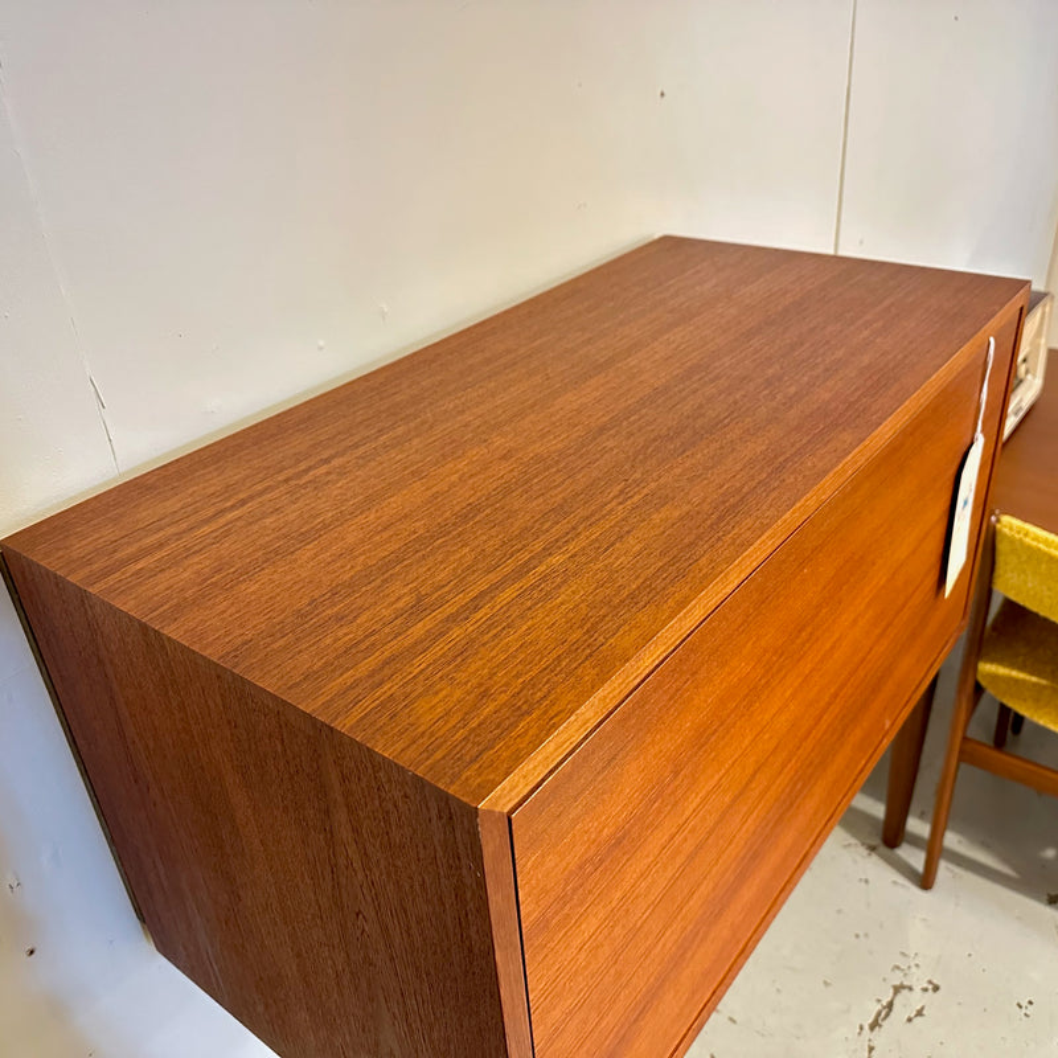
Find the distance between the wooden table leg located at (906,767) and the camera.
2.54 meters
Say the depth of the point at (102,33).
1.56 meters
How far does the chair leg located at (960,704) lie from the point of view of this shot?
2.39 meters
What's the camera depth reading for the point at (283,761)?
1.43 meters
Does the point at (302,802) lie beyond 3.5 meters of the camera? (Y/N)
N
